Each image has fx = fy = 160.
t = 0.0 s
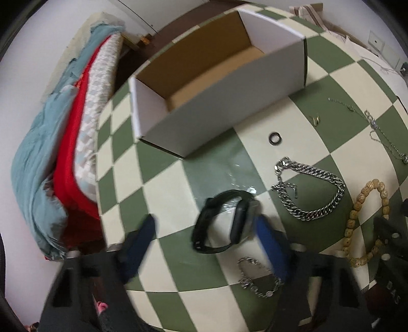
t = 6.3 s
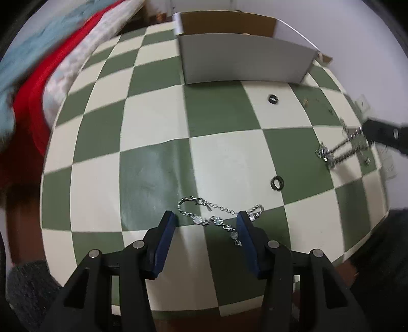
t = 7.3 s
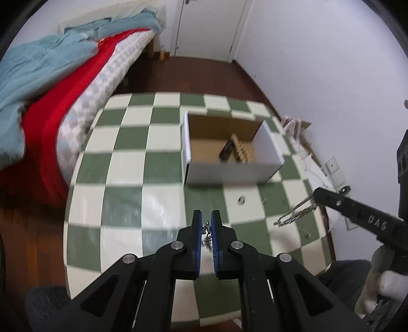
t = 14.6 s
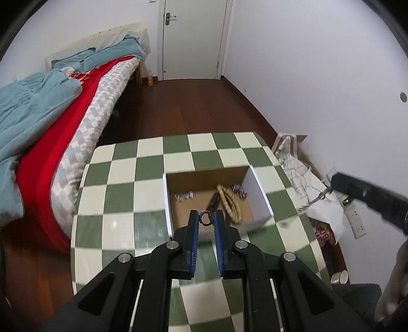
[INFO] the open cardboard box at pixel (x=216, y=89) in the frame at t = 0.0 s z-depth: 112 millimetres
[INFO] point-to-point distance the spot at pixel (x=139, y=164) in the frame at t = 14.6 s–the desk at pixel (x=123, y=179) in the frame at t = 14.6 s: 60 millimetres
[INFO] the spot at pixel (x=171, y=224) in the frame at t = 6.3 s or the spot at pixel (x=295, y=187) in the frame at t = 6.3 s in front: the spot at pixel (x=171, y=224) in the frame at t = 6.3 s
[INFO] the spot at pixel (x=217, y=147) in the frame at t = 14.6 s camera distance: 453 millimetres
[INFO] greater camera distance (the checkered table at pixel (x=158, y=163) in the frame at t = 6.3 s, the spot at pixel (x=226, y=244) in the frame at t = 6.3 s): the checkered table at pixel (x=158, y=163) in the frame at t = 6.3 s
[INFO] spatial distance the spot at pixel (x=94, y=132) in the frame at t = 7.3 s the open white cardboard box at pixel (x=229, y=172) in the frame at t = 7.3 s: 335 millimetres
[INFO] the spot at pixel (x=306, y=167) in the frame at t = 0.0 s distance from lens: 126 millimetres
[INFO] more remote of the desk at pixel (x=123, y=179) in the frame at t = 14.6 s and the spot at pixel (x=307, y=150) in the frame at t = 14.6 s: the spot at pixel (x=307, y=150) in the frame at t = 14.6 s
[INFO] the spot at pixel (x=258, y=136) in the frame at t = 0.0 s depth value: 154 millimetres
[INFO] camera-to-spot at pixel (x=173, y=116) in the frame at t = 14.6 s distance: 1329 millimetres
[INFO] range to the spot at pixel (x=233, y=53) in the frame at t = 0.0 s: 185 millimetres
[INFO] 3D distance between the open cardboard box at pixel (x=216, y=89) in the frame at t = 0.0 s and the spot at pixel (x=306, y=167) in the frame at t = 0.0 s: 107 millimetres
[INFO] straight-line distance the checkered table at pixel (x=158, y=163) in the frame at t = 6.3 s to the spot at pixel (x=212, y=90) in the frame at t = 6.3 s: 108 millimetres
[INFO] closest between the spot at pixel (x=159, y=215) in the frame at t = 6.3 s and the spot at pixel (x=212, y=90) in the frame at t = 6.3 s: the spot at pixel (x=159, y=215) in the frame at t = 6.3 s
